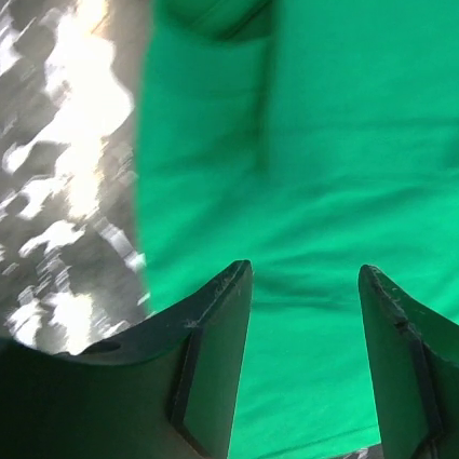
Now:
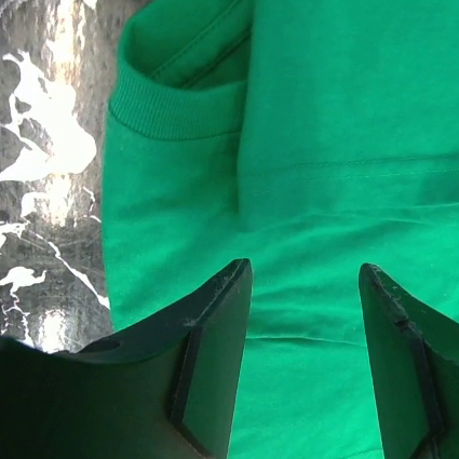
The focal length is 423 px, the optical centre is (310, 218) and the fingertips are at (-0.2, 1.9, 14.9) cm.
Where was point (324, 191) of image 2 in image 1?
[348, 153]
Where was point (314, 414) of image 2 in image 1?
[335, 381]
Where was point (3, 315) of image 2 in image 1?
[37, 276]
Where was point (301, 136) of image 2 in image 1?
[326, 96]
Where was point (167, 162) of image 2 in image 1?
[198, 120]
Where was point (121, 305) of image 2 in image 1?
[154, 261]
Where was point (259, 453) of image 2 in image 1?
[282, 418]
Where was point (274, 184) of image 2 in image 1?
[299, 144]
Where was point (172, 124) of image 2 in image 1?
[203, 81]
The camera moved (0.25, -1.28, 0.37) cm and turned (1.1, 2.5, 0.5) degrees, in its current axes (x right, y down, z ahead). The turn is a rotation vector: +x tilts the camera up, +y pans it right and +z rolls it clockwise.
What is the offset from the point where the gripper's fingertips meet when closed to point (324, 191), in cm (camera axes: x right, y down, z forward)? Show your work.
In image 1: (348, 153)
Lens distortion: small
Corrected for the turn = (348, 153) rotated by (-1.1, -2.5, -0.5) degrees = (329, 161)
Shift in y = 161 - 191 = -30 px
Pixels from centre = 161 - 218 = -57 px
Depth = (focal length * move down - pixels from centre * move ahead) / shift = (423 * (-1.28) - (-57) * 0.37) / (-30) = (-541.44 - (-21.09)) / (-30) = -520.35 / (-30) = 17.3 cm
Right of the camera = (x - centre x) * depth / focal length = (324 - 310) * 17.3 / 423 = 0.6 cm
Down from the camera = (y - centre y) * depth / focal length = (191 - 218) * 17.3 / 423 = -1.1 cm
Offset = (right, down, depth) - fingertips = (0.6, -1.1, 17.3) - (-0.2, 1.9, 14.9) = (0.8, -3.0, 2.4) cm
Would the fingertips close on that exact spot? no
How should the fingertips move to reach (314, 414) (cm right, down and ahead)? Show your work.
In image 1: (335, 381)
Lens distortion: small
Corrected for the turn = (335, 381) rotated by (-1.1, -2.5, -0.5) degrees = (318, 390)
Shift in y = 390 - 414 = -24 px
Pixels from centre = 390 - 218 = 172 px
Depth = (focal length * move down - pixels from centre * move ahead) / shift = (423 * (-1.28) - 172 * 0.37) / (-24) = (-541.44 - 63.64) / (-24) = -605.08 / (-24) = 25.2 cm
Right of the camera = (x - centre x) * depth / focal length = (314 - 310) * 25.2 / 423 = 0.2 cm
Down from the camera = (y - centre y) * depth / focal length = (414 - 218) * 25.2 / 423 = 11.7 cm
Offset = (right, down, depth) - fingertips = (0.2, 11.7, 25.2) - (-0.2, 1.9, 14.9) = (0.4, 9.8, 10.3) cm
Would the fingertips close on that exact spot? no
